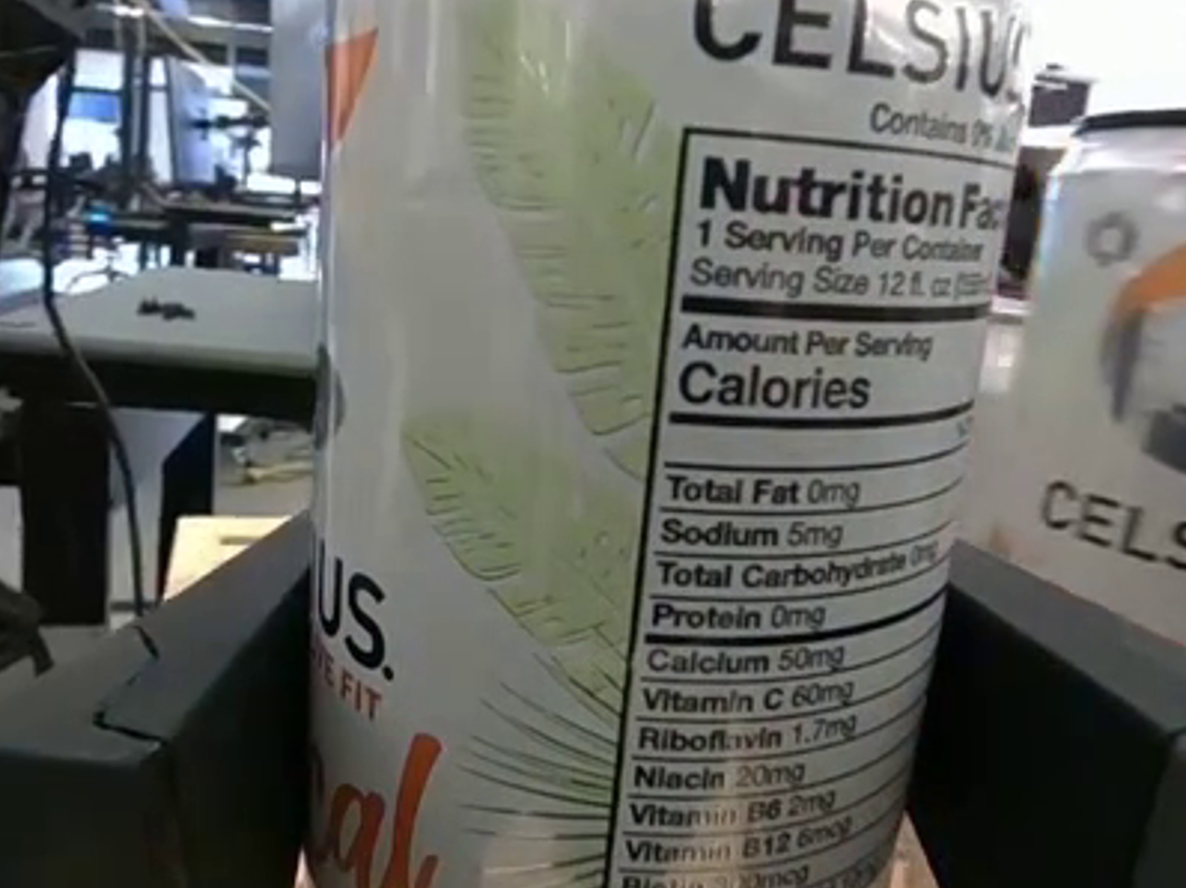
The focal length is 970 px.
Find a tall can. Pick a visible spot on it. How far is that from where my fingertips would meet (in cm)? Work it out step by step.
Where the fingertips would meet: pixel (603, 536), depth ≈ 10.9 cm
Tall can: pixel (683, 81), depth ≈ 5.8 cm
Forward = object depth − fingertip depth = 5.8 − 10.9 = -5.1 cm
Right of the fingertips ≈ 0.0 cm
Down from the fingertips ≈ -3.6 cm
Straight-line distance = √(forward² + right² + down²) = √((-5.1)² + 0.0² + (-3.6)²) = 6.2 cm
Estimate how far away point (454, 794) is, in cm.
6.8
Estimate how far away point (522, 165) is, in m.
0.060
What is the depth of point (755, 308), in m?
0.061
